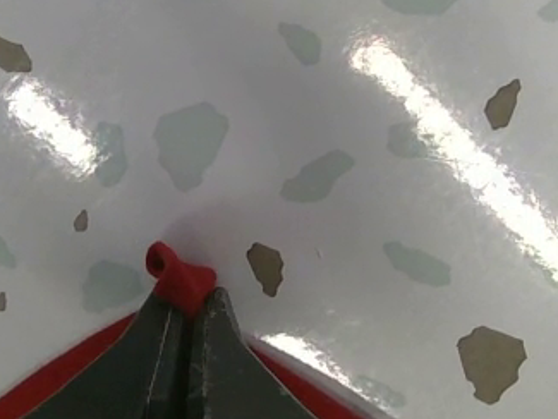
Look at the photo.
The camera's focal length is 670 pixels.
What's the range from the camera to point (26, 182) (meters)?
Estimated at 0.143m.

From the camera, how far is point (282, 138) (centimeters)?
I'd estimate 14.1cm.

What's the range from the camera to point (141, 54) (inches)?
Its depth is about 5.3in.

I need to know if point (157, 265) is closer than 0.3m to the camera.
Yes.

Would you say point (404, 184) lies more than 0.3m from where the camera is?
No.

